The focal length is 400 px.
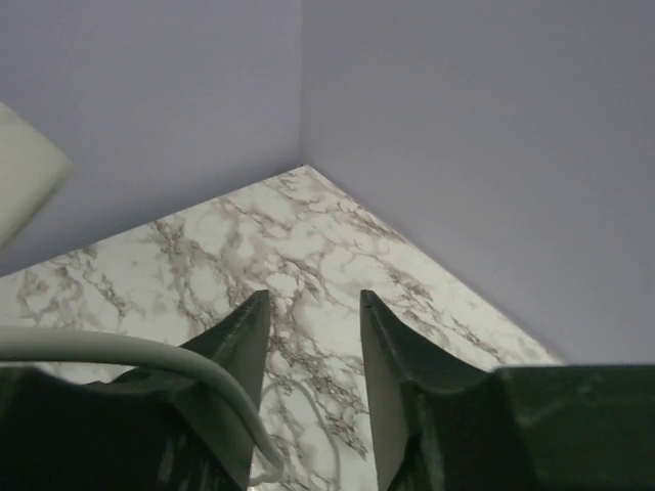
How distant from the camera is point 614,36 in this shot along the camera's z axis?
1.332ft

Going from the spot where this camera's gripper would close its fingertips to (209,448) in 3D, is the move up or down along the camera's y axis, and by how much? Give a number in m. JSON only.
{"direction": "down", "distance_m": 0.018}

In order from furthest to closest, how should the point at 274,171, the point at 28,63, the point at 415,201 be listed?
the point at 274,171
the point at 415,201
the point at 28,63

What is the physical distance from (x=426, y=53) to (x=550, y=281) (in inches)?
14.84

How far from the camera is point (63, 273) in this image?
63.8cm

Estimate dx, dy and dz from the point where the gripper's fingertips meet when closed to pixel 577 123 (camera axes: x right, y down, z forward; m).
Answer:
(0.295, -0.165, 0.315)

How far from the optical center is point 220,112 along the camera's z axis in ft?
2.469

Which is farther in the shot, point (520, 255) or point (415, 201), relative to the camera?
point (415, 201)

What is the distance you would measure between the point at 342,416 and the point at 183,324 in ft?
0.869

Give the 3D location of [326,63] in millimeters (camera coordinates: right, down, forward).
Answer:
(-6, -348, 758)

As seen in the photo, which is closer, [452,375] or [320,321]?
[452,375]

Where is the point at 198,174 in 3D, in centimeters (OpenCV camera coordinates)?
(-26.2, -14.5, 79.4)

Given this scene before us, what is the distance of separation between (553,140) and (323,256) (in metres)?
0.391

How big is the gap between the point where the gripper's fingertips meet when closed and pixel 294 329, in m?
0.464

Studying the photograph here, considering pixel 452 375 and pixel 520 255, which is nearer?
pixel 452 375

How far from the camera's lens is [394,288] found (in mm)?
673

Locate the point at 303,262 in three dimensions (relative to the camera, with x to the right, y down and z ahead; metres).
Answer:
(-0.047, 0.026, 0.699)

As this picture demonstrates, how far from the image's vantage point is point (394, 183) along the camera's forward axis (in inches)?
29.33

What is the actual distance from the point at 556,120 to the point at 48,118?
27.22 inches

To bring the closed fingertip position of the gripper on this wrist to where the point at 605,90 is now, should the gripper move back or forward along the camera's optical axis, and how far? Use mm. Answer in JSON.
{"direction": "forward", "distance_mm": 281}

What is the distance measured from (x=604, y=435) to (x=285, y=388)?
53.5 cm

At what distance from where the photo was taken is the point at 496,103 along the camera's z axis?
53.2 centimetres

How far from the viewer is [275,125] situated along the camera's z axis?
2.806 feet

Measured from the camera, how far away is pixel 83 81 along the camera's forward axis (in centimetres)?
58.1

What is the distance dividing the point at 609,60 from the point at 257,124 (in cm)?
60.3

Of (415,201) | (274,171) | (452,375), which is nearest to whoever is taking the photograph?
(452,375)

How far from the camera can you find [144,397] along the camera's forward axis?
55 mm
